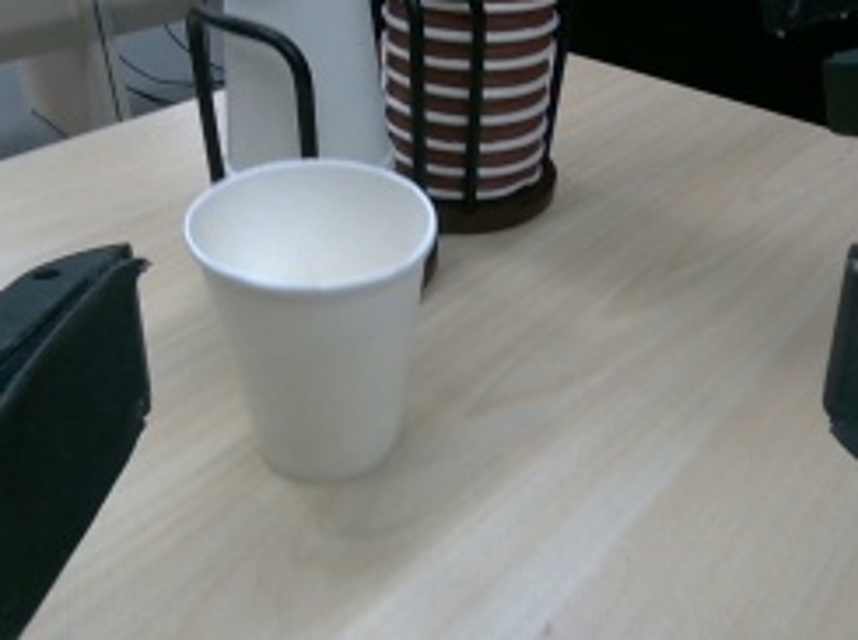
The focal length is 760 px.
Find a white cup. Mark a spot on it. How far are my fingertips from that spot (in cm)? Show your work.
Where the fingertips would meet: at (491, 272), depth ≈ 11.4 cm
White cup: at (309, 229), depth ≈ 26.6 cm
Forward = object depth − fingertip depth = 26.6 − 11.4 = 15.2 cm
Right of the fingertips ≈ -5.0 cm
Down from the fingertips ≈ -0.5 cm
Straight-line distance = √(forward² + right² + down²) = √(15.2² + (-5.0)² + (-0.5)²) = 16.0 cm
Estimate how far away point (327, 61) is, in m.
0.288
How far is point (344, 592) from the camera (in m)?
0.224
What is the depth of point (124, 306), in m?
0.086
